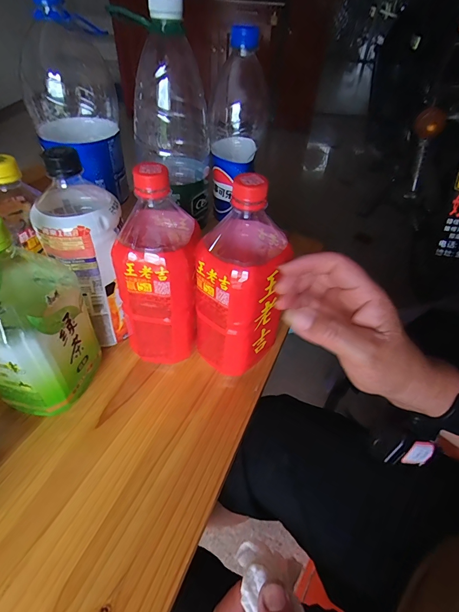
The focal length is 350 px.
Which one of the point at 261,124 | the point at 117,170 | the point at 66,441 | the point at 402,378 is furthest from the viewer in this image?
the point at 261,124

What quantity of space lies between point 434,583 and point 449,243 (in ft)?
2.88

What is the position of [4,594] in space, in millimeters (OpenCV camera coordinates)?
(-170, 218, 260)

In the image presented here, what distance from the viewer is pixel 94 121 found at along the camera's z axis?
454 millimetres

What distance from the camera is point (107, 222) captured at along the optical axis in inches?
12.88

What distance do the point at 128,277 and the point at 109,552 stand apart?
23.0cm

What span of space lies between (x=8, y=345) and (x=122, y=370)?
156 millimetres

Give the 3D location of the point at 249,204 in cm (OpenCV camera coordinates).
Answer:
(1.6, -8.3, 28.5)

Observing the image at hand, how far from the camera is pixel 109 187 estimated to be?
0.45 metres

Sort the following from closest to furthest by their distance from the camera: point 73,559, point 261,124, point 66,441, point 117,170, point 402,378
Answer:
point 402,378 → point 73,559 → point 66,441 → point 117,170 → point 261,124

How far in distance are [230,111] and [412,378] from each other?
34.4 cm

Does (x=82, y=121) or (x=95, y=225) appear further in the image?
(x=82, y=121)

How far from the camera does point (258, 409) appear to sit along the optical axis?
466 mm

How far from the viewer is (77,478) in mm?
319

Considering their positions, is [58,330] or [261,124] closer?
[58,330]

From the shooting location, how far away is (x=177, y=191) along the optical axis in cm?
40.9

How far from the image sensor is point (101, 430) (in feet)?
1.15

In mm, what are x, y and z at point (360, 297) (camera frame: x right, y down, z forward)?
(92, -6, 245)

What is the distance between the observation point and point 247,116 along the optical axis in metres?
2.16

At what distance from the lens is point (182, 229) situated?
1.256 ft

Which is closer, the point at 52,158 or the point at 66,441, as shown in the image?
the point at 52,158

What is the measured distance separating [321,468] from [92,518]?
0.26 m
